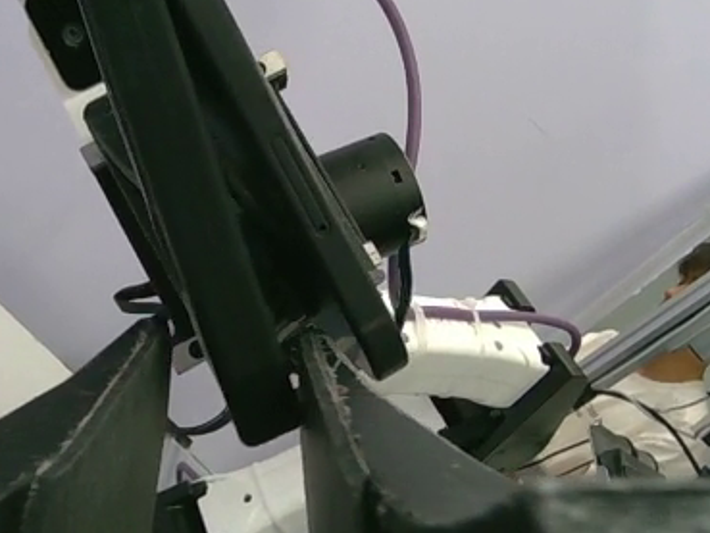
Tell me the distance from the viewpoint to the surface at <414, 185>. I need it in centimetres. 34.8cm
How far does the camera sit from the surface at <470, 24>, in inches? 31.5in
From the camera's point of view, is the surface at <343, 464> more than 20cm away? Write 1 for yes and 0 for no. 0
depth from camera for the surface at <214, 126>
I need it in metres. 0.137m
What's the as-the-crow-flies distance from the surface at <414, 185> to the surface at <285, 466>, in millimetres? 316mm
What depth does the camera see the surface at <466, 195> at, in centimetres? 86.2cm
